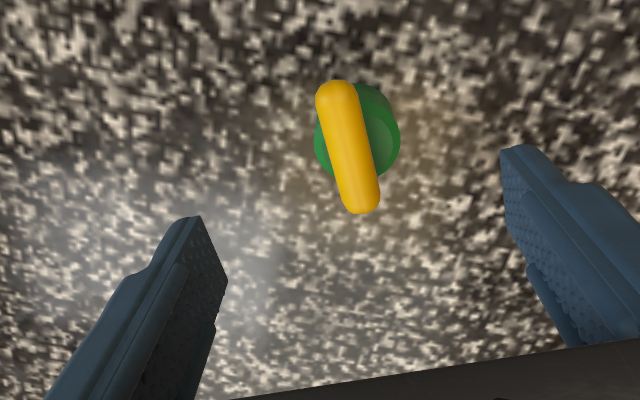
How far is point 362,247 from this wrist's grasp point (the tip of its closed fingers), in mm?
129

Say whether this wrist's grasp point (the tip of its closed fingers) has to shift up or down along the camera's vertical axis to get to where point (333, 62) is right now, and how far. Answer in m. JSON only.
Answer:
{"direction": "up", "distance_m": 0.074}

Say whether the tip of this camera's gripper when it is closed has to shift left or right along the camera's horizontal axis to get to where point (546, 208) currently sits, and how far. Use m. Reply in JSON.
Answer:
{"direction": "right", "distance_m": 0.041}

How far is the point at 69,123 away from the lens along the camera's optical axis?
0.816 ft

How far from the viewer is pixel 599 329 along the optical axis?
3.51 inches

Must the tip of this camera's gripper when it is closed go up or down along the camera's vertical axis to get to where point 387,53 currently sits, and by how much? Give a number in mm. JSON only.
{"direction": "up", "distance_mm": 77}

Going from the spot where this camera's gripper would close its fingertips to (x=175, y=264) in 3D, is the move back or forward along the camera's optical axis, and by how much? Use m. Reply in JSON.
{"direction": "back", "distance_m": 0.024}

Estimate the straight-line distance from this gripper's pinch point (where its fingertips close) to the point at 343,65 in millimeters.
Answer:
105

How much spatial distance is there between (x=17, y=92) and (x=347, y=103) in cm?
17.6

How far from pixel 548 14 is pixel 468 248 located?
0.428 feet

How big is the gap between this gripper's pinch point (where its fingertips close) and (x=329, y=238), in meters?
0.125

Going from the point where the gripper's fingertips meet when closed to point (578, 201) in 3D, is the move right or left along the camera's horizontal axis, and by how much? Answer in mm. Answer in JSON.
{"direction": "right", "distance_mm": 47}

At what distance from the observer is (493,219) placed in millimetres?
268

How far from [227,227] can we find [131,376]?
0.181 meters

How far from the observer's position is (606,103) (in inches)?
9.23

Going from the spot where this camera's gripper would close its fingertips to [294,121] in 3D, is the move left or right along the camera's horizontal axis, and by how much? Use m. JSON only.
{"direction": "left", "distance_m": 0.024}

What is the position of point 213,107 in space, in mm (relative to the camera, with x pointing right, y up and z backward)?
(-55, 48, -242)

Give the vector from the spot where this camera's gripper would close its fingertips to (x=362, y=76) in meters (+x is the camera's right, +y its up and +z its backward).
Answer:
(0.010, 0.068, -0.079)

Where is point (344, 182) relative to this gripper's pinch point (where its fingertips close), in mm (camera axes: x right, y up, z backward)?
(0, 14, -50)

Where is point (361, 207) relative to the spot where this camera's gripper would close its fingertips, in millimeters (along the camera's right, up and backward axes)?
(8, 3, -55)
